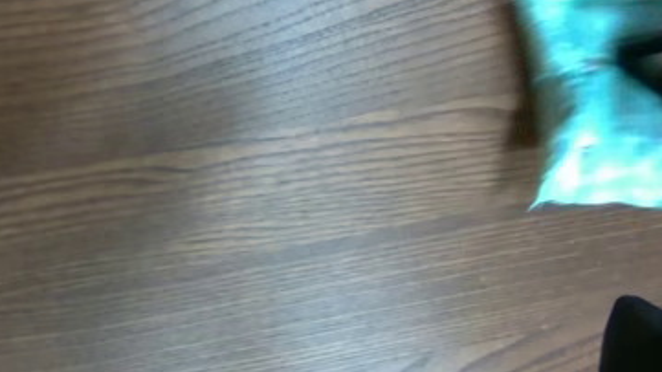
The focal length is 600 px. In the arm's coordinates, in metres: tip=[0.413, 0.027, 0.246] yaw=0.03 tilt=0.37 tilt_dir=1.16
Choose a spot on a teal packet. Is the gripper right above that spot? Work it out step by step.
Teal packet: at (607, 131)
Going straight down, the gripper lands at: (208, 122)
Error right in the image ≈ 0.225 m
Error up in the image ≈ -0.002 m
Image right, in the arm's axes = (cos(yaw), sin(yaw)) = (cos(0.03), sin(0.03)) = (1.000, 0.030)
Image up, in the arm's axes = (-sin(yaw), cos(yaw)) = (-0.030, 1.000)
Move = error right × image right + error up × image up = 0.225 × (1.000, 0.030) + (-0.002) × (-0.030, 1.000) = (0.225, 0.005) m
Goal = tip + move = (0.413, 0.027) + (0.225, 0.005) = (0.638, 0.032) m
Length of the move = √(0.225² + 0.005²) = 0.225 m
Lined up (within 0.02 m)? 0.225 ≥ 0.02, so no
